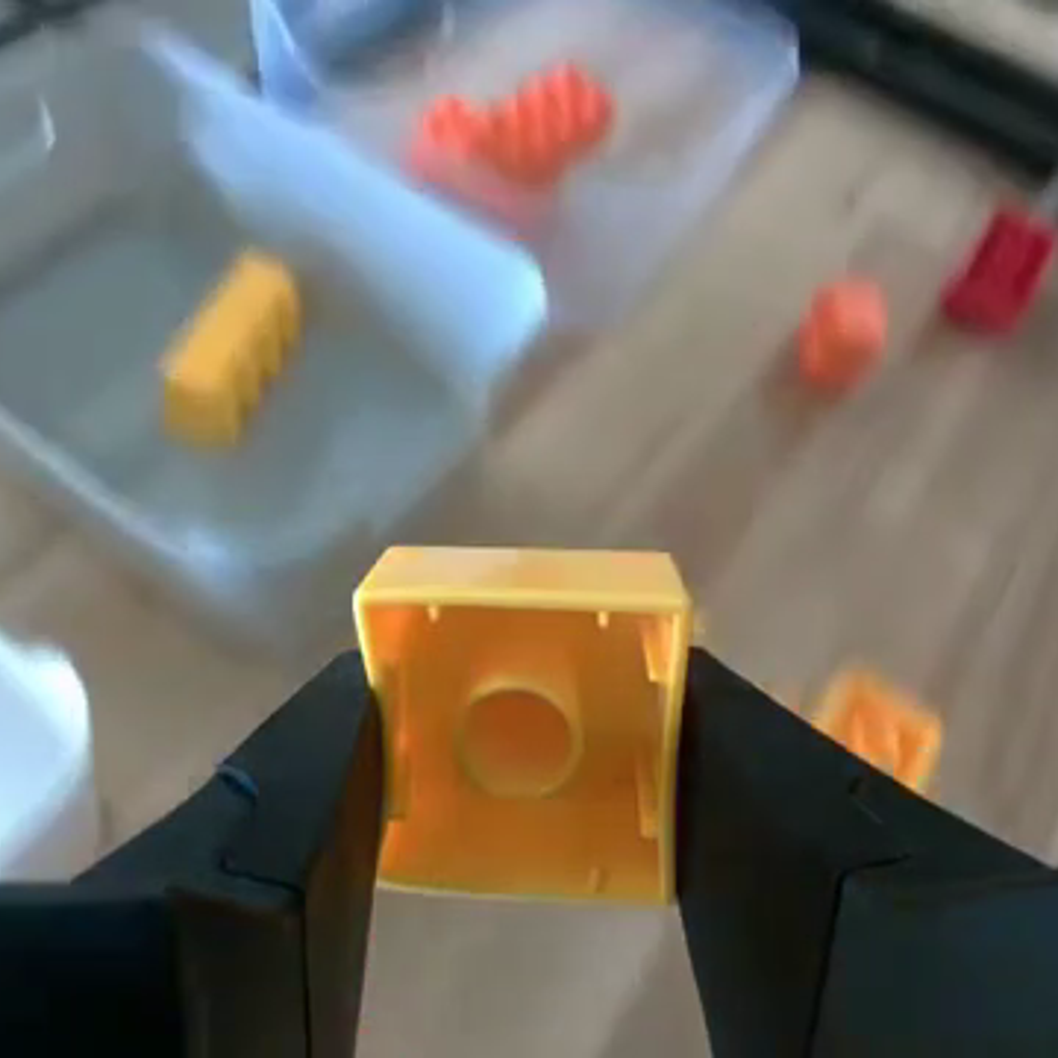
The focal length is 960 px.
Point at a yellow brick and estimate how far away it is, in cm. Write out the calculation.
Location: (233, 351)
Edges: (175, 438), (285, 263)
Size in the image = sqrt((285 - 175)^2 + (438 - 263)^2) = 207 px
Actual size: about 7.3 cm
Depth = focal length * actual size / size in the image = 960 * 7.3 / 207 = 33.9 cm
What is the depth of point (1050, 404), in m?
0.401
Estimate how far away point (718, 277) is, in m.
0.417
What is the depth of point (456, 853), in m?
0.100
